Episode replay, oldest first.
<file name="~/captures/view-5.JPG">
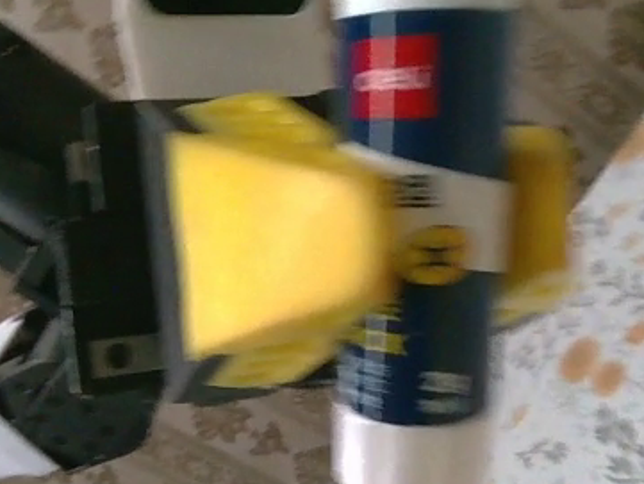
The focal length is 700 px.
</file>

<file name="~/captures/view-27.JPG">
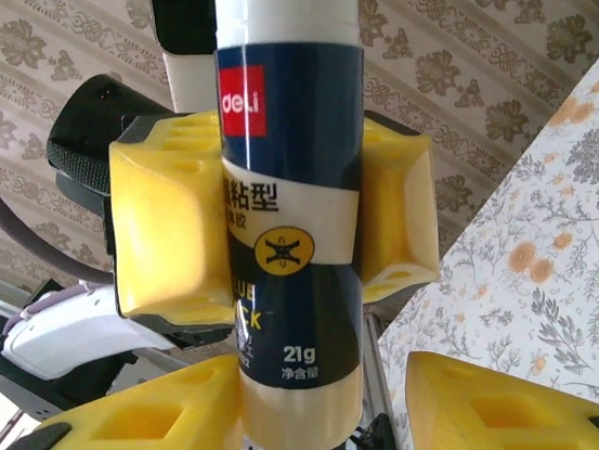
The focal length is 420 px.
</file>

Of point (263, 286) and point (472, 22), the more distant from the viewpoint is point (472, 22).
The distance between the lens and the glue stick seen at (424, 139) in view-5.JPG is 9.2 cm.
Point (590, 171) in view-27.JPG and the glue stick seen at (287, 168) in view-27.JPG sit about 51.0 cm from each other.
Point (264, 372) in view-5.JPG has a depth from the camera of 11.9 cm.
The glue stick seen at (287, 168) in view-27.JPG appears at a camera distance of 6.3 cm.
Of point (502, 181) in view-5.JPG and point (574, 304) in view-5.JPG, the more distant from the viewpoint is point (574, 304) in view-5.JPG.
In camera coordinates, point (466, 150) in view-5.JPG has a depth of 9.3 cm.
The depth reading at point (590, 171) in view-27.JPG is 45.1 cm.
